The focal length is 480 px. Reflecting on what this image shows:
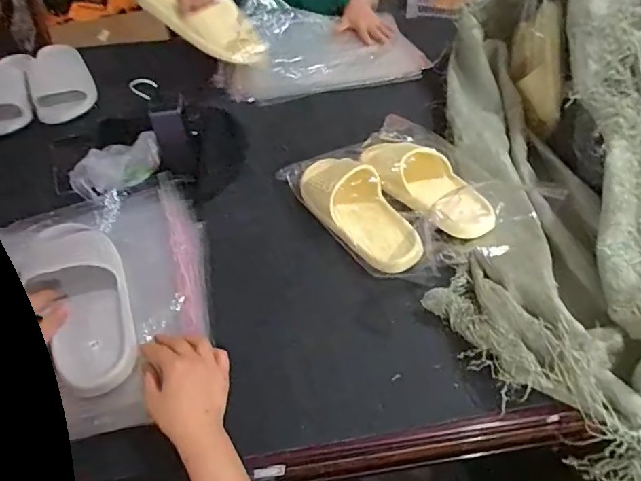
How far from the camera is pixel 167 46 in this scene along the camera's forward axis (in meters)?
1.06

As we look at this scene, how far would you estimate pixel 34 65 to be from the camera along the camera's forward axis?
3.285 ft

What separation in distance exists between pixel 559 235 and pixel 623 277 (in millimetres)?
94

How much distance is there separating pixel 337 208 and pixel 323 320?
0.16m

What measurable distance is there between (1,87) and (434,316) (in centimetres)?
91.8

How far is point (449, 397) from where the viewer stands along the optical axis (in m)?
0.54

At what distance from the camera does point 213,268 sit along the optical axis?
27.38 inches

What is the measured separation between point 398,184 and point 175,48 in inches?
24.33

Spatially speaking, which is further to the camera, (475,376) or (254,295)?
(254,295)

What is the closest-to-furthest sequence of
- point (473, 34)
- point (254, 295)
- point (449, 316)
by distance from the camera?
1. point (449, 316)
2. point (254, 295)
3. point (473, 34)

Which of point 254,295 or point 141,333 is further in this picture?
point 254,295

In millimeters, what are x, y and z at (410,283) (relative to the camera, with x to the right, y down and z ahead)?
(117, 56, 631)

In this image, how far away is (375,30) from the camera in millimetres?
1111

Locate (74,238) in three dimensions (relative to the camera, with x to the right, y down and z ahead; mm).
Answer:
(-337, -3, 663)

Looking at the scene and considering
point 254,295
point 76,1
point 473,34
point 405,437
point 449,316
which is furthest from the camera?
point 76,1

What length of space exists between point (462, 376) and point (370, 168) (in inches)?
12.27

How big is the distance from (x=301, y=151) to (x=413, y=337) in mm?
514

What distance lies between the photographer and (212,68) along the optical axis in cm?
96.9

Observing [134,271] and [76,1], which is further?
[76,1]

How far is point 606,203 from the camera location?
0.59 m

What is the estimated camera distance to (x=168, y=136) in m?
0.74

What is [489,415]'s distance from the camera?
0.52 metres

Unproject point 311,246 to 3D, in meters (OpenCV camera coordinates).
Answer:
(-0.013, 0.009, 0.711)
